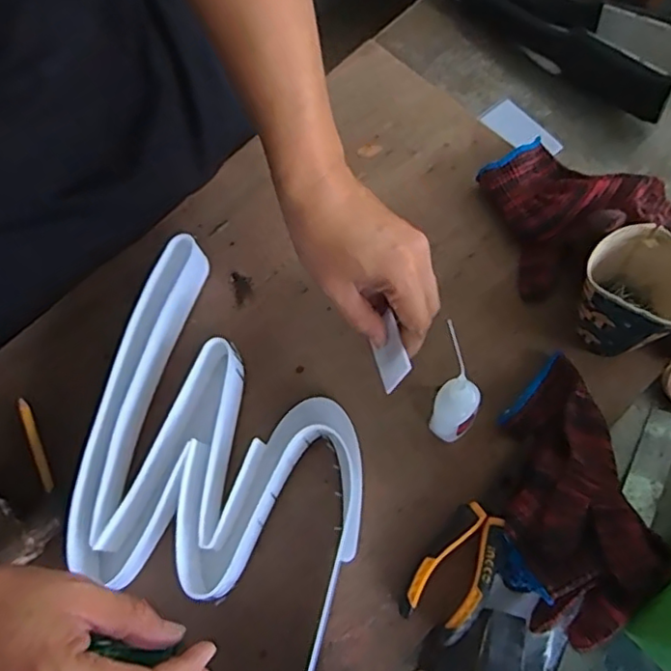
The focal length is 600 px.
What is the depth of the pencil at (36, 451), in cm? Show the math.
Edge pixels: (21, 398), (50, 493)
Physical span parallel to the image plane ≈ 8.1 cm
Span in pixels = sqrt((50 - 21)^2 + (493 - 398)^2) = 99 px
Distance = focal length * physical span / span in pixels = 600 * 8.1 / 99 = 49.1 cm
